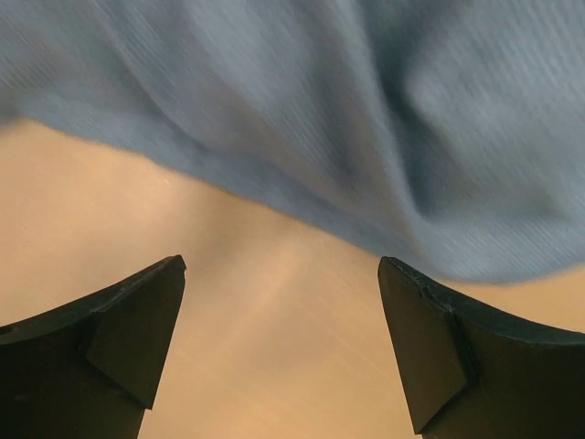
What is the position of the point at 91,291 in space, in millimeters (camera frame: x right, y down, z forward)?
(-126, 41, 220)

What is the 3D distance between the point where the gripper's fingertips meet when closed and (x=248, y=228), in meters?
0.074

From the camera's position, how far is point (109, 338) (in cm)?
9.1

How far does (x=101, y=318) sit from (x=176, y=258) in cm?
5.8

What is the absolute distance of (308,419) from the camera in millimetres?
267

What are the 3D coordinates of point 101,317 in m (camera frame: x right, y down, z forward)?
(-0.048, 0.023, 0.087)

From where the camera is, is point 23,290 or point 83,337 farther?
point 23,290

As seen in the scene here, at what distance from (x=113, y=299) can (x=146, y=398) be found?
3.9 centimetres

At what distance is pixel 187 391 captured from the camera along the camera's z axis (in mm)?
249

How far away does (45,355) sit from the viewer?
6.8 centimetres

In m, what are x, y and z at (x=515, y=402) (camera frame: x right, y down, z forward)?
(0.039, 0.031, 0.063)

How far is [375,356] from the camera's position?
0.256 m

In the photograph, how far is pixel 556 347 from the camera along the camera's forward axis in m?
0.051

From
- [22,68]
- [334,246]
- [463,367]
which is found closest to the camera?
[463,367]

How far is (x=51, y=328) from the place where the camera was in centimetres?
7.6

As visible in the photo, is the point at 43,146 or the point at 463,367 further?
the point at 43,146

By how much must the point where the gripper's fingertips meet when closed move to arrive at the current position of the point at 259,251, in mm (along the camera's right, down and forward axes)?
(-17, 1, 74)

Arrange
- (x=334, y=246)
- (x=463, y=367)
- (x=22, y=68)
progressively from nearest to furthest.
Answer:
(x=463, y=367) < (x=22, y=68) < (x=334, y=246)

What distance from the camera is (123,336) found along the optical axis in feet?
0.323

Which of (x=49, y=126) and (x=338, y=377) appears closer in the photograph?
(x=49, y=126)

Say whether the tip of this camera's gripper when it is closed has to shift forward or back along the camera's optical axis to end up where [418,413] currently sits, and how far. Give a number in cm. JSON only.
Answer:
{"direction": "back", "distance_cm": 4.1}

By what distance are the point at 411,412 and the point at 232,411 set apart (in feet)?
0.594

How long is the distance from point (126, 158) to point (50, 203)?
5.2cm

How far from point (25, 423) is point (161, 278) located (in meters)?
0.061

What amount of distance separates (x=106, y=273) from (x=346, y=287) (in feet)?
0.498

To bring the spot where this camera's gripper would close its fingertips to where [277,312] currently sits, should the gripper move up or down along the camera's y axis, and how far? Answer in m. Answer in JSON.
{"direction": "down", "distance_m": 0.042}

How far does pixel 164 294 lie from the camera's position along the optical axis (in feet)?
0.424
